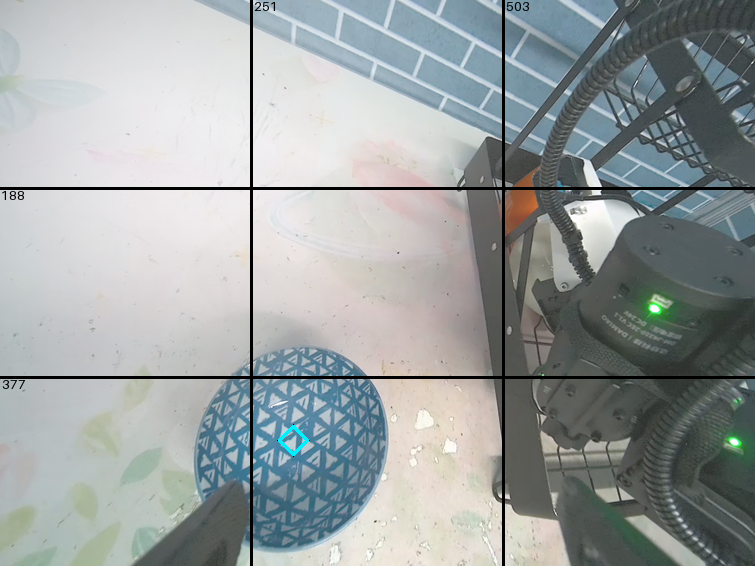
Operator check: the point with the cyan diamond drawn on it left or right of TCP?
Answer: Left
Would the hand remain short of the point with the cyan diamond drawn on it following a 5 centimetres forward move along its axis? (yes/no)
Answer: Yes
